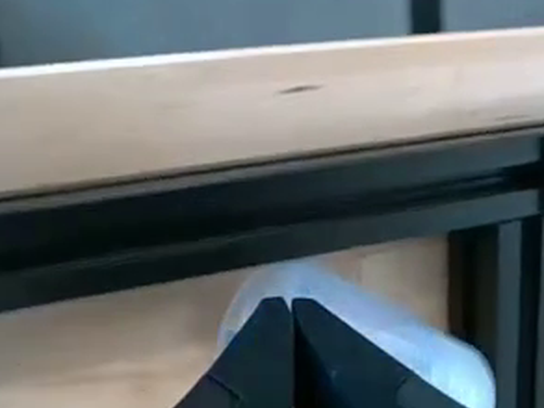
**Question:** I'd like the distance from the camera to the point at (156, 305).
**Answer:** about 14.3 centimeters

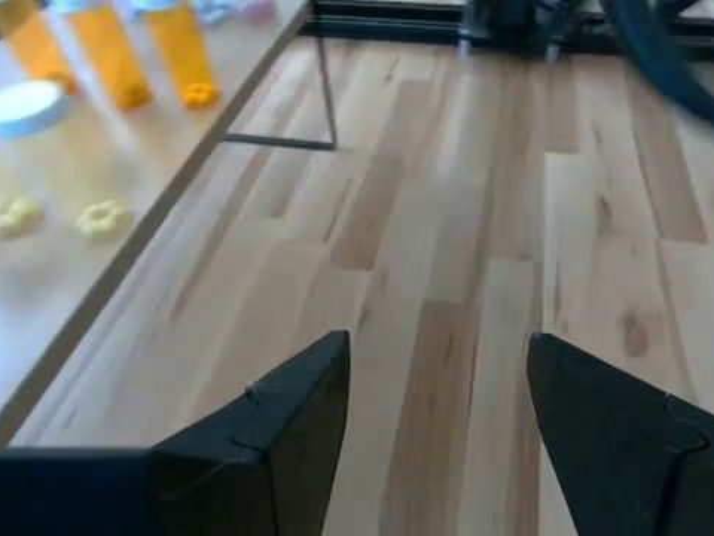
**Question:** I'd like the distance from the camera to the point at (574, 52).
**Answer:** about 56.0 centimeters

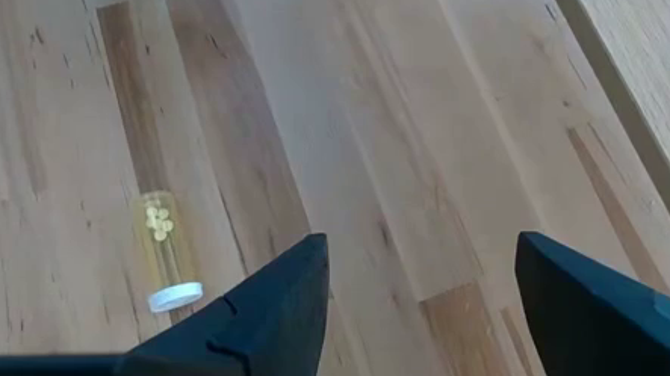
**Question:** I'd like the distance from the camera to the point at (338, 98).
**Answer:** about 32.0 centimeters

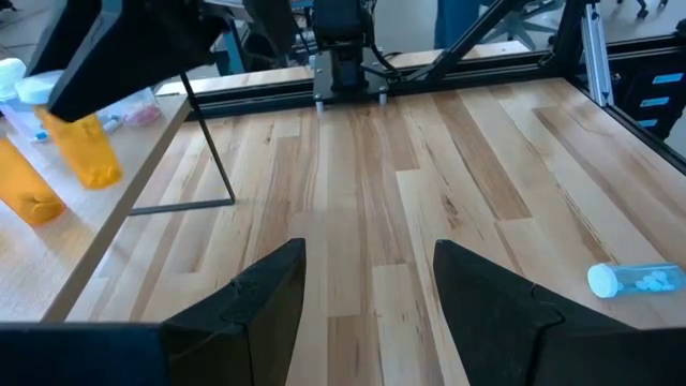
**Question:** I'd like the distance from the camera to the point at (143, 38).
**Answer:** about 16.9 centimeters

